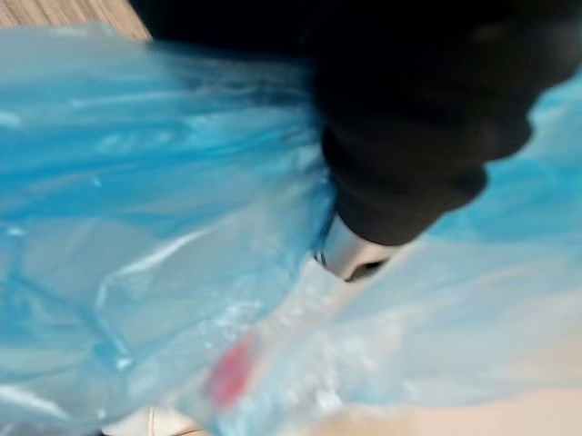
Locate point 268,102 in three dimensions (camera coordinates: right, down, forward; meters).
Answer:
(-0.012, -0.047, 0.105)

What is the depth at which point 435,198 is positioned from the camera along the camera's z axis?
87 millimetres

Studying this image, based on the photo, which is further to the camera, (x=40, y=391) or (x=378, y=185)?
(x=40, y=391)

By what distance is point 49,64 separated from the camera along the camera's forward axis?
0.10 metres

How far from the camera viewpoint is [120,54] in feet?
0.34

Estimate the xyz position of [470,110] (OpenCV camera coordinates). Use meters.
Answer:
(0.040, -0.027, 0.065)

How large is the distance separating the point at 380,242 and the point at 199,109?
0.295ft

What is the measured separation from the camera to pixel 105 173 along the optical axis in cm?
11.8

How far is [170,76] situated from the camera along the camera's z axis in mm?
106

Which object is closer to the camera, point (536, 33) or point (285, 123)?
point (536, 33)

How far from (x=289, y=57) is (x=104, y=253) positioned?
0.12 m

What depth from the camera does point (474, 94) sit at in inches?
2.48

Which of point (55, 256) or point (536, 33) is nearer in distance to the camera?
point (536, 33)

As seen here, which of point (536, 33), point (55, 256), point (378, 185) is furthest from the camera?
point (55, 256)

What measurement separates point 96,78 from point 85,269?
0.08 meters

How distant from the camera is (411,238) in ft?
0.36

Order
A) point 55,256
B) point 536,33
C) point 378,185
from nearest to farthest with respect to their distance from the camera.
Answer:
point 536,33, point 378,185, point 55,256

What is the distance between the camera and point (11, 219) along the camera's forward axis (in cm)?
11.1

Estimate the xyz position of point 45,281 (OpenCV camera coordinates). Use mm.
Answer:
(-114, 26, 123)

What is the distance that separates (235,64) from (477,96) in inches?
3.01

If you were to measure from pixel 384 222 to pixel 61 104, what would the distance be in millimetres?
133

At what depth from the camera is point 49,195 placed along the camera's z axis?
0.377 ft
